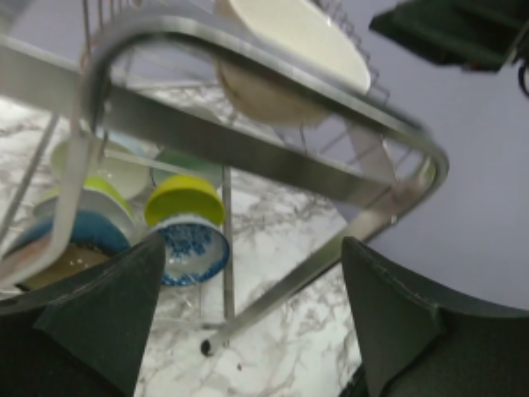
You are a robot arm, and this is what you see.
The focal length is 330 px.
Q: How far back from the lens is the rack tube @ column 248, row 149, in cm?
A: roughly 17.5 centimetres
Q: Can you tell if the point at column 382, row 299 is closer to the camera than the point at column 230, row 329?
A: yes
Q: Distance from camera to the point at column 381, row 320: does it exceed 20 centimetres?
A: no
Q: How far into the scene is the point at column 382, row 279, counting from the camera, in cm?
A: roughly 9.7 centimetres
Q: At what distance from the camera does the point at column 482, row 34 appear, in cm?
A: roughly 21.9 centimetres
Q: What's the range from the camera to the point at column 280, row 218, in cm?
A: roughly 69.7 centimetres
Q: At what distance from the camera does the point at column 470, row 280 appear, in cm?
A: roughly 70.7 centimetres
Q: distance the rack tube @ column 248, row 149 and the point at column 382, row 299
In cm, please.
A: roughly 10.7 centimetres
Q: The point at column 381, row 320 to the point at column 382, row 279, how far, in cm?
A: roughly 1.3 centimetres
